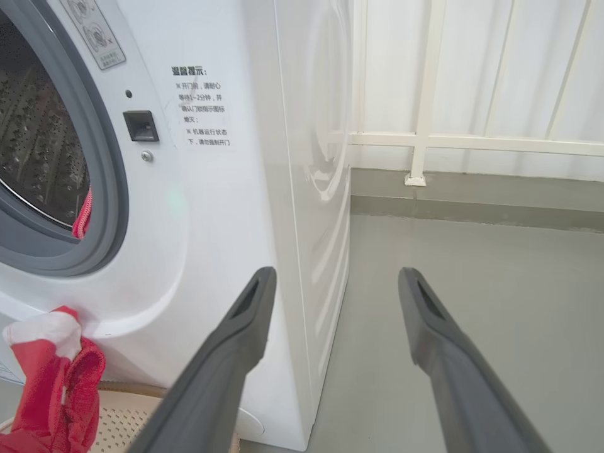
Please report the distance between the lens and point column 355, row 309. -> Approx. 70.3 cm
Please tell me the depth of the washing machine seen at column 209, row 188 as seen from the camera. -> Approx. 23.0 cm
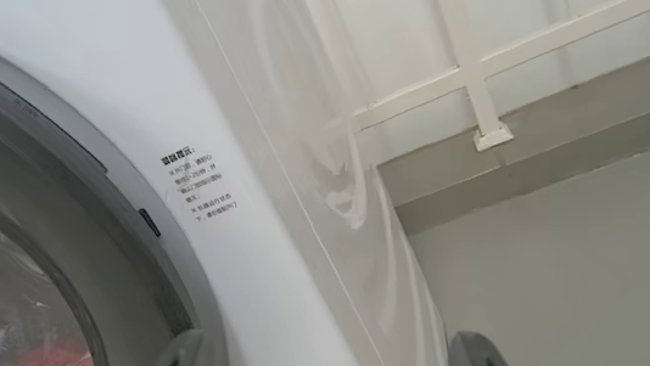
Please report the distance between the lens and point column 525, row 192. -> Approx. 123.0 cm
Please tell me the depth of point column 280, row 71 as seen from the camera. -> Approx. 52.7 cm
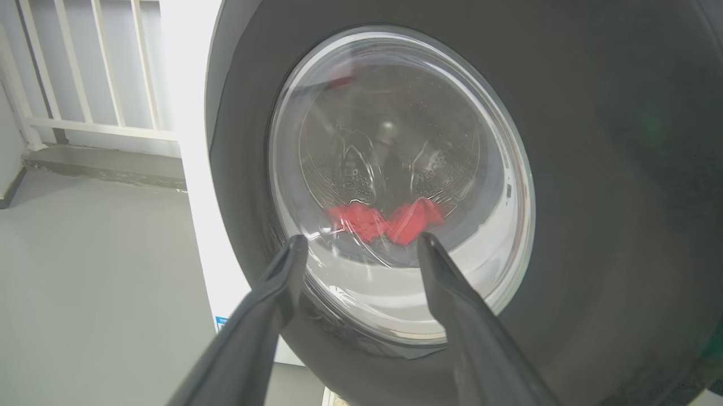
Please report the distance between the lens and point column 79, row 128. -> Approx. 127.8 cm
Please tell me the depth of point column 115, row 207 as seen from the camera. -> Approx. 112.9 cm
